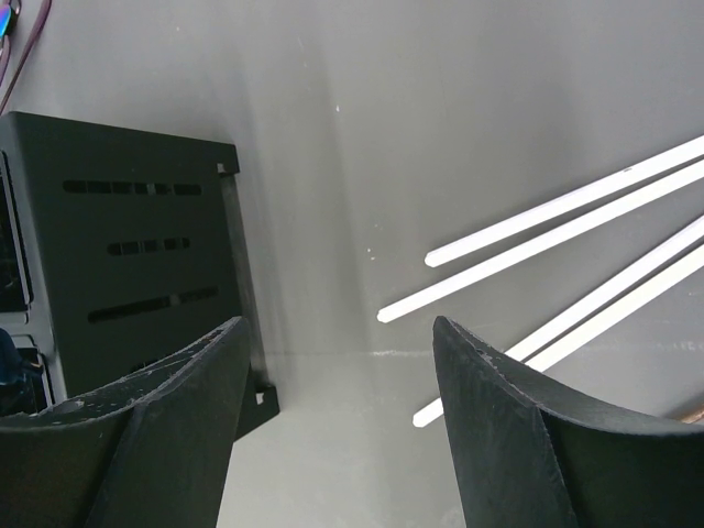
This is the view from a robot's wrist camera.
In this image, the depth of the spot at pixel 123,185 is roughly 221mm.
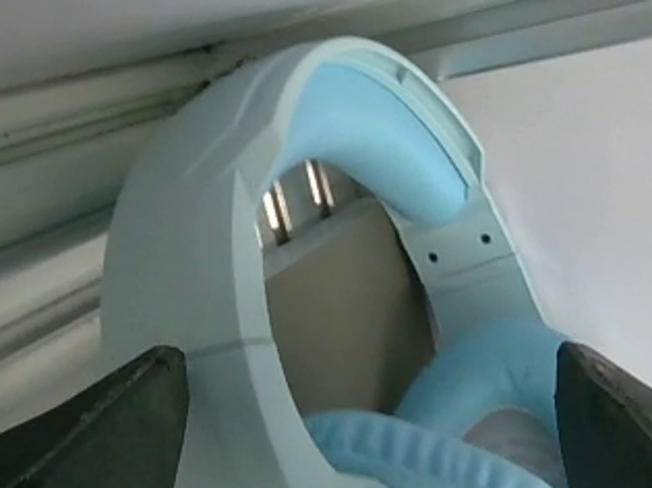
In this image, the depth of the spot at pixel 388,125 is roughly 224mm.
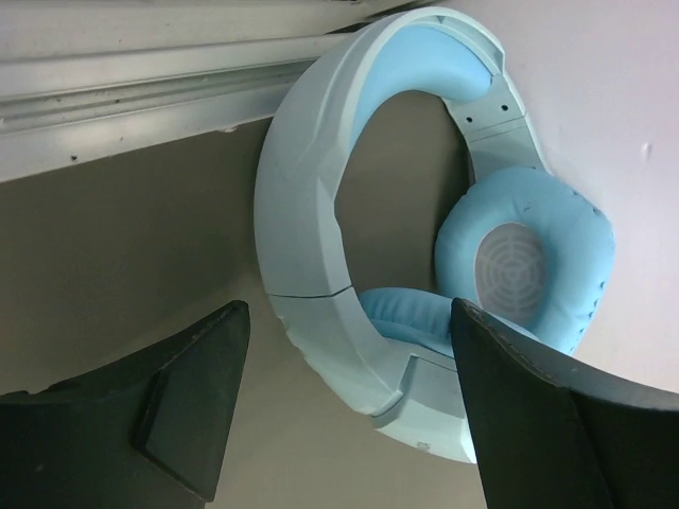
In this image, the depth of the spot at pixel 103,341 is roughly 127mm.
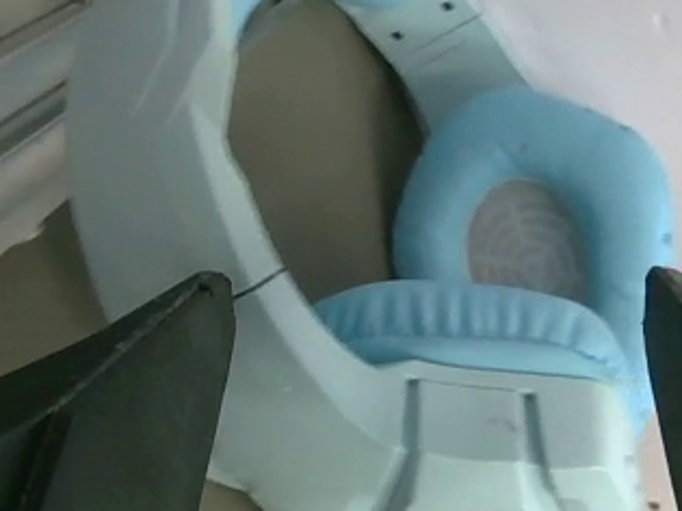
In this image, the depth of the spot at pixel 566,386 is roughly 173mm.
